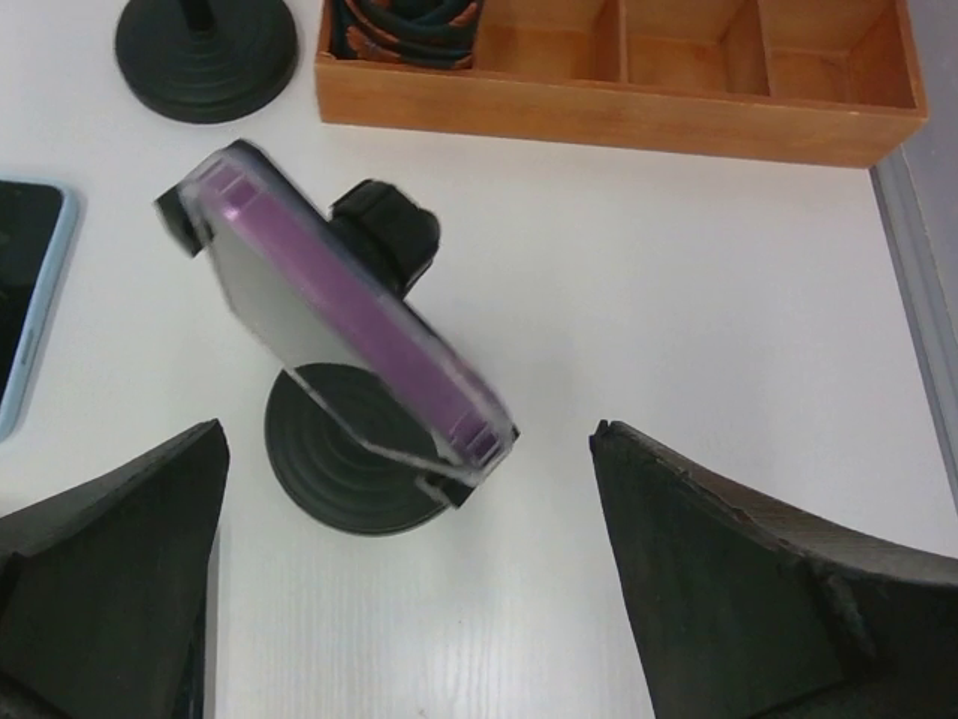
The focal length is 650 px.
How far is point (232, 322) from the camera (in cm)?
35.4
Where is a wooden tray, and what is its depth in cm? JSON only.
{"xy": [608, 120], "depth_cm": 37.8}
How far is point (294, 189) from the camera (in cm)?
10.5
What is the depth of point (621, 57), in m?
0.362
